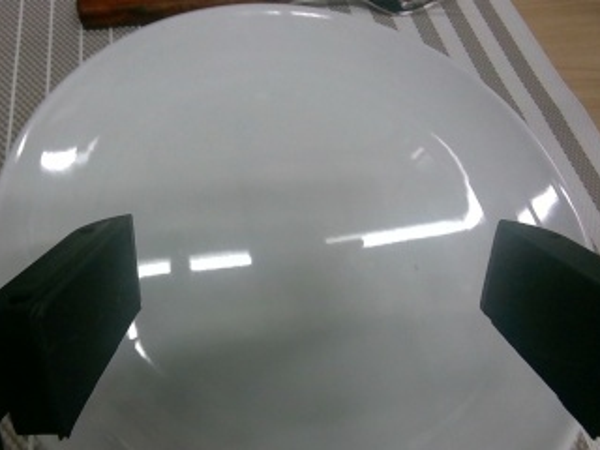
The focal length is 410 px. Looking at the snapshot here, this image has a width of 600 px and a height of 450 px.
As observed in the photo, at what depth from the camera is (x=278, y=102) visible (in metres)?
0.174

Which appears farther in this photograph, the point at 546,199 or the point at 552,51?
the point at 552,51

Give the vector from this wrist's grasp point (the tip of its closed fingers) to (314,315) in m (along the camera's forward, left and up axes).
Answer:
(0.025, -0.002, -0.023)

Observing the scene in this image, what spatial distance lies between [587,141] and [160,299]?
0.211m

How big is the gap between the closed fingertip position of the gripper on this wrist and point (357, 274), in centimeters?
4.0

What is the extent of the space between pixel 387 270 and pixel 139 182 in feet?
0.314

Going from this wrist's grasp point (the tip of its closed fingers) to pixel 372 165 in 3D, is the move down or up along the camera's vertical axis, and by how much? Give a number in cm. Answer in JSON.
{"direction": "up", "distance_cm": 3.2}

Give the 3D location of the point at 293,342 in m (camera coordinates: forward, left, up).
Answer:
(0.133, 0.002, -0.038)

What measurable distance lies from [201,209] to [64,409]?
3.55 inches

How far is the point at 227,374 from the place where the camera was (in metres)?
0.125

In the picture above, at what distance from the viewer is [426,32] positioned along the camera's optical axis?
22.3 centimetres

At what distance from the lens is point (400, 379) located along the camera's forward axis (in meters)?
0.135

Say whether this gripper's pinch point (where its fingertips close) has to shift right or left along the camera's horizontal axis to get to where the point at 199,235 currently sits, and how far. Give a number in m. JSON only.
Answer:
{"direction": "left", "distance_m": 0.038}

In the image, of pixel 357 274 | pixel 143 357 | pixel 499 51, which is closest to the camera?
pixel 143 357

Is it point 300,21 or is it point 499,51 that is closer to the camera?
point 300,21

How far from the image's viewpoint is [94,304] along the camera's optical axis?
0.074 metres

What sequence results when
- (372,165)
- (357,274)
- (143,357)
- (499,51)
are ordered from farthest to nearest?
1. (499,51)
2. (372,165)
3. (357,274)
4. (143,357)

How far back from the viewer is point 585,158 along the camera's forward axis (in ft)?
0.659

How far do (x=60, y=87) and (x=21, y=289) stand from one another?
107 mm

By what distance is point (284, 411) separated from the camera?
12.3 cm

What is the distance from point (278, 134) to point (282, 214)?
3.7cm

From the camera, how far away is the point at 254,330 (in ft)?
0.434

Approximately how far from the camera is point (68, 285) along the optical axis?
6.5 cm

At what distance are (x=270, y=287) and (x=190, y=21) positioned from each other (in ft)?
0.371

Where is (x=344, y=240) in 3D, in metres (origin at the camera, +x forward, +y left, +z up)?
(0.153, -0.016, -0.006)

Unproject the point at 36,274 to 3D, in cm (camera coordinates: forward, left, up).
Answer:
(6.6, 4.5, -0.8)
